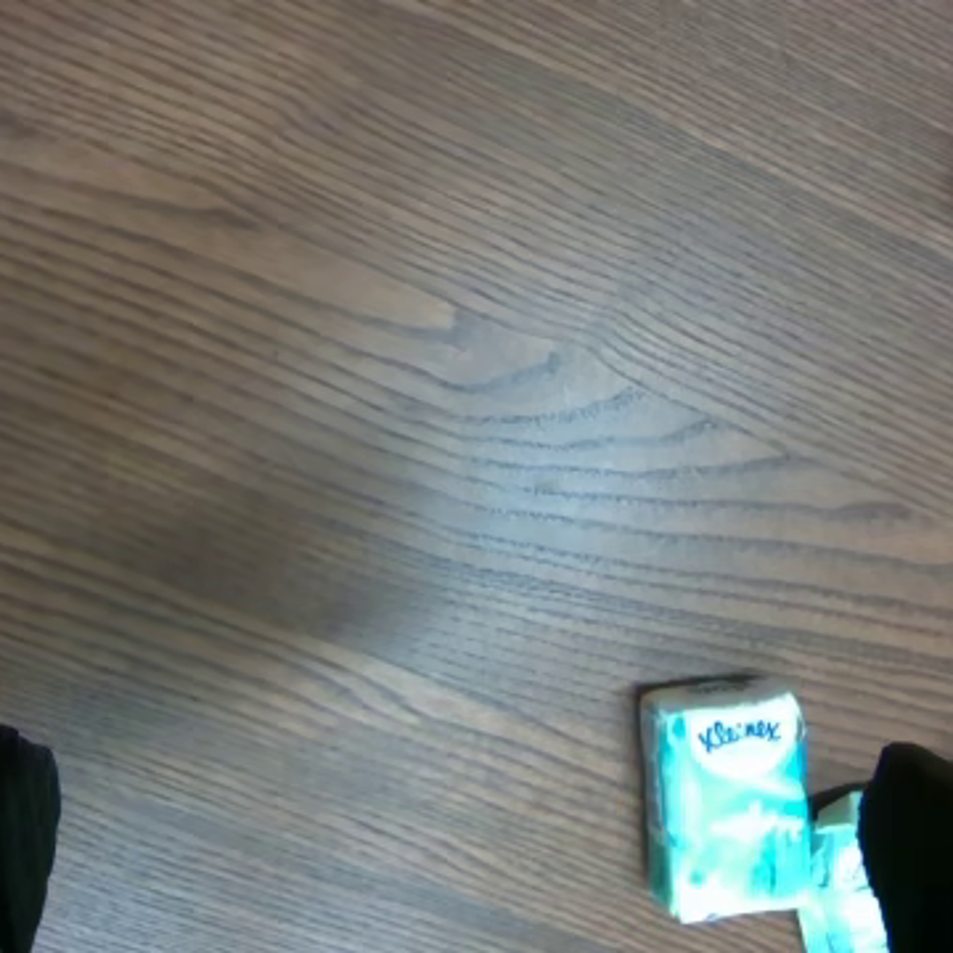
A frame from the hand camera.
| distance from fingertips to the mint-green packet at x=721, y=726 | 21.6 centimetres. |
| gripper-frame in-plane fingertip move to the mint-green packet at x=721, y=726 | 9.0 centimetres to the right / 12.7 centimetres down. |
